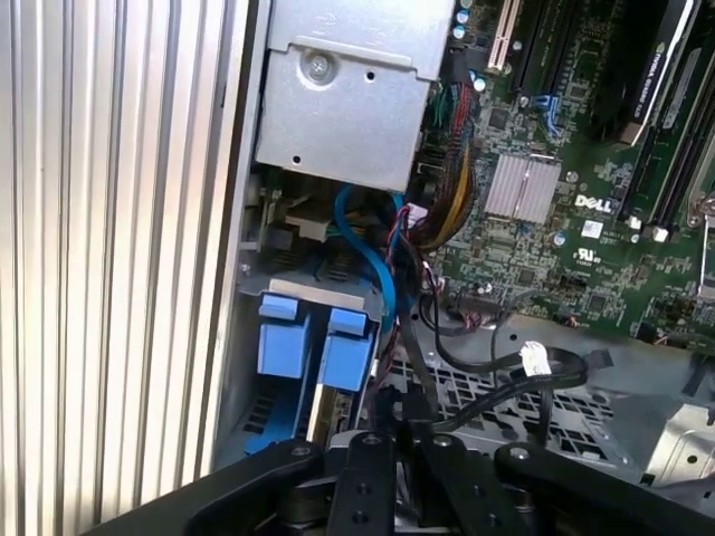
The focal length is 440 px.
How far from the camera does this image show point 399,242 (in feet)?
0.823

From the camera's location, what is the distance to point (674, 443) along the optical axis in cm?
26.9

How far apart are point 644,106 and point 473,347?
0.675 feet

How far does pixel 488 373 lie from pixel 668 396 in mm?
125

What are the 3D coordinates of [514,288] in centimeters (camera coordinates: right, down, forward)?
(11.8, 1.2, 33.3)

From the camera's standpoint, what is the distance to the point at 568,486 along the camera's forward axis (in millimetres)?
92

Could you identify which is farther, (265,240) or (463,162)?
(463,162)

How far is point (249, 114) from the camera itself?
170 millimetres

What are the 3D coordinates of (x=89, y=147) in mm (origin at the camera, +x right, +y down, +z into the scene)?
(-214, -100, 348)

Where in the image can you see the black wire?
(411, 352)

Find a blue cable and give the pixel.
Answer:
[380, 262]

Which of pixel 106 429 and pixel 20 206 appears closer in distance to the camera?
pixel 20 206

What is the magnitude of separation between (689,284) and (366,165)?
28.8cm

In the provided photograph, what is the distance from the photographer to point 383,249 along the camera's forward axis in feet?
0.843

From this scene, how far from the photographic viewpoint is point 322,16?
16.2 cm

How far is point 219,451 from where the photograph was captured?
241 mm

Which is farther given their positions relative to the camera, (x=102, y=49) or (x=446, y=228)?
(x=102, y=49)

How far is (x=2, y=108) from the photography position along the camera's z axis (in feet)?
1.125

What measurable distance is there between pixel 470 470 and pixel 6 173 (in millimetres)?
425
